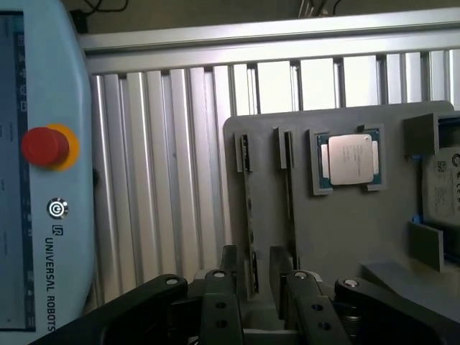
Operator: Of the red button at (45, 145) or the processor chip at (352, 161), which one would someone be wrong to call the one on the right in this photo?
Robot: The red button.
Operator: In pixel coordinates, is x of the red button at (45, 145) minus x of the processor chip at (352, 161) positive or negative?
Robot: Negative.
